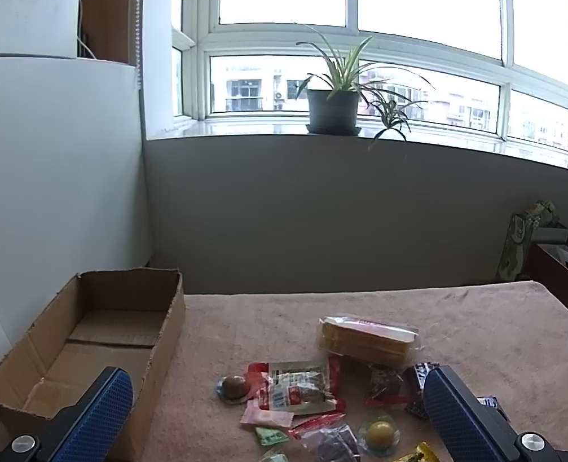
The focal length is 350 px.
farther from camera (the potted plant at (x=334, y=102) vs the empty cardboard box at (x=100, y=350)): The potted plant
the red-and-white packet at (x=300, y=390) vs the yellow ball sweet at (x=379, y=435) closest: The yellow ball sweet
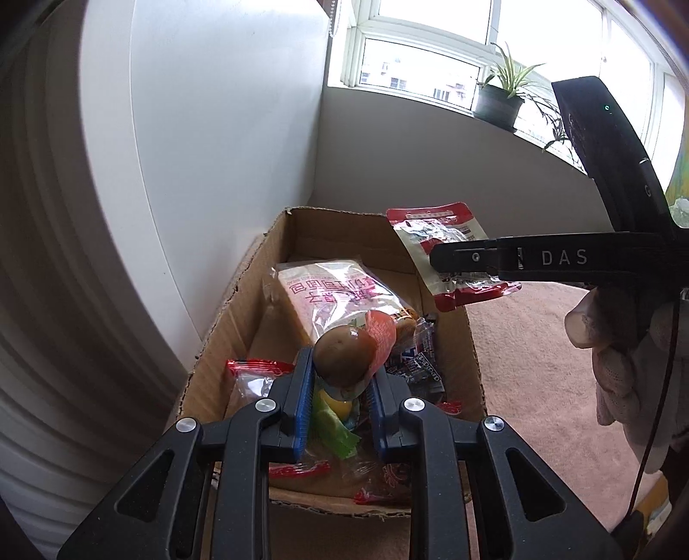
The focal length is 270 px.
farther from camera (the surface at (x=445, y=203) vs the open cardboard box at (x=241, y=328)): The surface at (x=445, y=203)
the surface at (x=225, y=436) vs the surface at (x=518, y=340) closest: The surface at (x=225, y=436)
